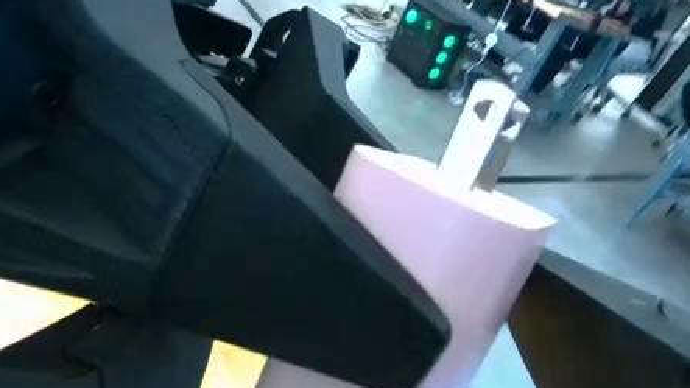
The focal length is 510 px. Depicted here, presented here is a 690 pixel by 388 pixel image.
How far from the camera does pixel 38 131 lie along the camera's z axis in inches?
2.90

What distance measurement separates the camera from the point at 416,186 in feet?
0.233

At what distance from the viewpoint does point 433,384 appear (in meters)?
0.077

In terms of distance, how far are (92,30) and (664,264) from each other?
3.067 meters

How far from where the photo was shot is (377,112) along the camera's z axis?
2.961 meters

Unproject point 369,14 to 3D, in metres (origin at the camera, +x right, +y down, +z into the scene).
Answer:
(0.209, -1.527, 4.277)

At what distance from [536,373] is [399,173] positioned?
49 millimetres

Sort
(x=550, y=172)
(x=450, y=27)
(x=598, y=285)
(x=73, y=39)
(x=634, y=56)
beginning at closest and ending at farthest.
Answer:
(x=73, y=39), (x=598, y=285), (x=550, y=172), (x=450, y=27), (x=634, y=56)

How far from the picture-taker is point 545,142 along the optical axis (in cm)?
349.8

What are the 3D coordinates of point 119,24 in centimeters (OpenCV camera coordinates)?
(-3.0, -2.2, 6.4)

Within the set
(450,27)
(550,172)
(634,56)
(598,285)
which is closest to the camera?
(598,285)

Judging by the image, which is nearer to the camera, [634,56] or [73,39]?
[73,39]

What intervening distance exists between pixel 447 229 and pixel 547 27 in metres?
3.428

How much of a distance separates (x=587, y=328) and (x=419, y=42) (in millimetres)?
3634

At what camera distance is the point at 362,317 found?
0.064m

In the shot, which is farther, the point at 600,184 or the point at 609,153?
the point at 609,153

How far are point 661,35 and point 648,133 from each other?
96.4 centimetres

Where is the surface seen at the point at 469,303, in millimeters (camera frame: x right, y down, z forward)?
(18, 16, 75)

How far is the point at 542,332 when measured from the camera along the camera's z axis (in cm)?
9.2

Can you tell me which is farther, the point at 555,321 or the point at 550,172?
the point at 550,172

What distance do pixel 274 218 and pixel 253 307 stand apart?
0.012m

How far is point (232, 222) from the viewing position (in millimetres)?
64

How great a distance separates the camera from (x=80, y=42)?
0.062 metres
